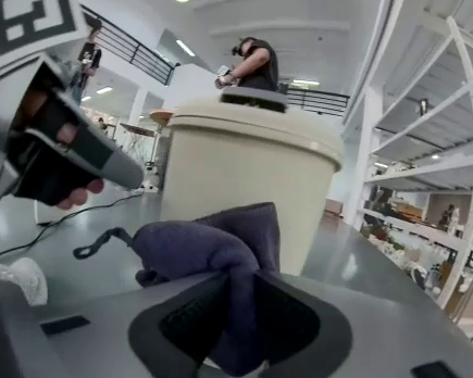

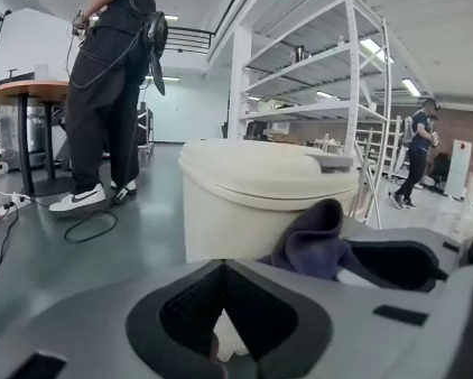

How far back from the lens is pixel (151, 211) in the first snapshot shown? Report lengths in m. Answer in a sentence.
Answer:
In camera coordinates, pixel (151, 211) in the first snapshot shown has a depth of 0.95 metres.
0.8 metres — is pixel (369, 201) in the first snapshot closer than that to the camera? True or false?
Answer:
false
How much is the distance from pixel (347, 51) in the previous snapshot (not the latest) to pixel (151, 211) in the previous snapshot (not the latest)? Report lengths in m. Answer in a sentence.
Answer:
The distance of pixel (347, 51) in the previous snapshot (not the latest) from pixel (151, 211) in the previous snapshot (not the latest) is about 7.22 metres.
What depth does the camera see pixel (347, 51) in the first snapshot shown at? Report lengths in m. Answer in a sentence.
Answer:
From the lens, pixel (347, 51) in the first snapshot shown is about 3.98 metres away.
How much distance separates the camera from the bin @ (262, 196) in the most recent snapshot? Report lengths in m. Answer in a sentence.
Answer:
From the lens, the bin @ (262, 196) in the most recent snapshot is about 0.14 metres away.
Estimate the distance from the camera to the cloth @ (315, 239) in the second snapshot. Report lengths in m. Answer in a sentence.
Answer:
The camera depth at the cloth @ (315, 239) in the second snapshot is 0.13 metres.
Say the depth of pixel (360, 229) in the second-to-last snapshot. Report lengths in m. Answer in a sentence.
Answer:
Pixel (360, 229) in the second-to-last snapshot has a depth from the camera of 2.12 metres.
